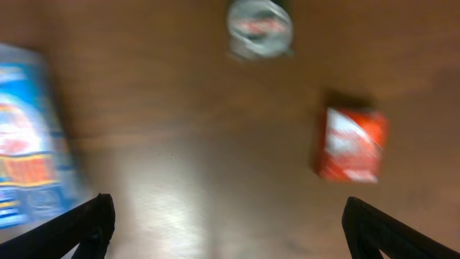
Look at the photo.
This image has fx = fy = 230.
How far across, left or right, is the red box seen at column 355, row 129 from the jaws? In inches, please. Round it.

6 inches to the right

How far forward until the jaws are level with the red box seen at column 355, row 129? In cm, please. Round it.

18 centimetres

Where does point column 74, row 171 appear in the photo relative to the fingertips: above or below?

above

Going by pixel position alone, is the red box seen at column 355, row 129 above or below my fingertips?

above

